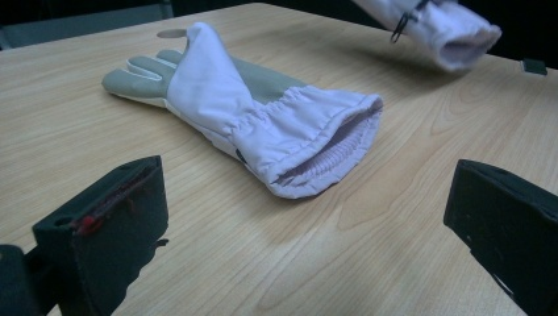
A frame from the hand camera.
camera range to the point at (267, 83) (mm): 236
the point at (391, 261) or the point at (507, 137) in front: point at (391, 261)
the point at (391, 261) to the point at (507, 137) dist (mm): 165
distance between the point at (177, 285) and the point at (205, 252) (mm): 20
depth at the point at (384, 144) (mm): 218
